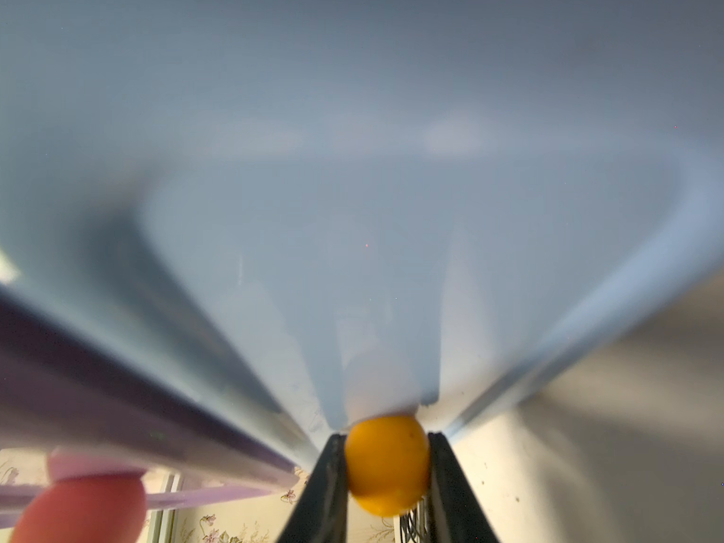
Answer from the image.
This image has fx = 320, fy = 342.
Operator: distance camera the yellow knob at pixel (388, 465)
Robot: Looks like 83 mm.
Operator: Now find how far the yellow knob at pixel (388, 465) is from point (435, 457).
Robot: My estimate is 13 mm.
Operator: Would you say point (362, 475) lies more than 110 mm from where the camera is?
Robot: No.
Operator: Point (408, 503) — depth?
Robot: Somewhere near 83 mm.
